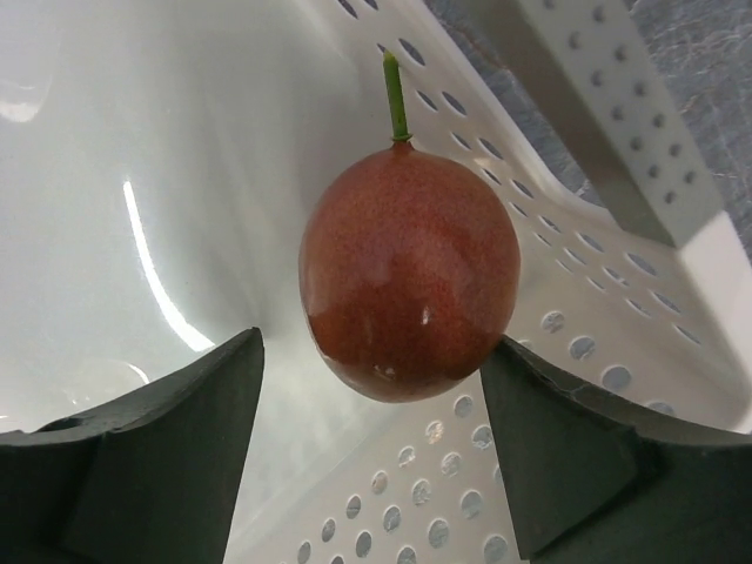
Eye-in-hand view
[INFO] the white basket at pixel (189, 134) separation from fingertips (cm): 8.0
